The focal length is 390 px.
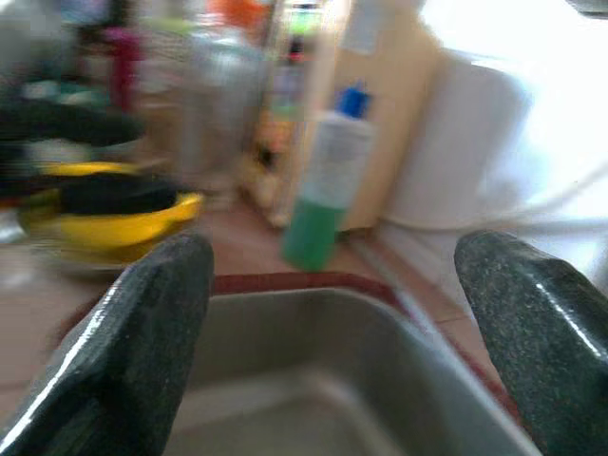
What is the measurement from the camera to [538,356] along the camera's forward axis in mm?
69

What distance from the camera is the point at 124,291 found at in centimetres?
6.6

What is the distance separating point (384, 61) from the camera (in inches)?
16.38

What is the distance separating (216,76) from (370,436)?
44.4 centimetres

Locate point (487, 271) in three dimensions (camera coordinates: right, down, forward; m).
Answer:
(0.041, 0.011, 0.085)

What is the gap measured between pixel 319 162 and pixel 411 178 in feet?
0.639

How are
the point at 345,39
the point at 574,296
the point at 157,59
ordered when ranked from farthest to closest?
the point at 157,59, the point at 345,39, the point at 574,296

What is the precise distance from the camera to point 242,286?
0.385 meters

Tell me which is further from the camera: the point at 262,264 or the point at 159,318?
the point at 262,264

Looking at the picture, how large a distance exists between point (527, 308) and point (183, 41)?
1.655 feet

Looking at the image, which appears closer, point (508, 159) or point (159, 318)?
point (159, 318)

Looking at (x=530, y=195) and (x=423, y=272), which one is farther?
(x=423, y=272)

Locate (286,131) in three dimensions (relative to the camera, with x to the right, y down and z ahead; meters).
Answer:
(-0.020, -0.109, 0.457)

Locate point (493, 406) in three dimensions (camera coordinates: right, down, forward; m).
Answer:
(0.164, 0.157, 0.327)

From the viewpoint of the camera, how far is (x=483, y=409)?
0.330m

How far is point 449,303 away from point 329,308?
149mm

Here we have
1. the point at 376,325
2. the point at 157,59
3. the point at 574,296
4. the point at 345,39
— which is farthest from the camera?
the point at 157,59

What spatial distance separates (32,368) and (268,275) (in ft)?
0.717

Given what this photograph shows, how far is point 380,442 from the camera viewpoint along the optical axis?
42.1 cm

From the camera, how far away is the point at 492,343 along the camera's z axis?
8.4 cm

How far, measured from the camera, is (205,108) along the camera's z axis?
1.484ft

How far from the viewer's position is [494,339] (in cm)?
8.3

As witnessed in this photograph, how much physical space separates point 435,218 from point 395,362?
7.41 inches
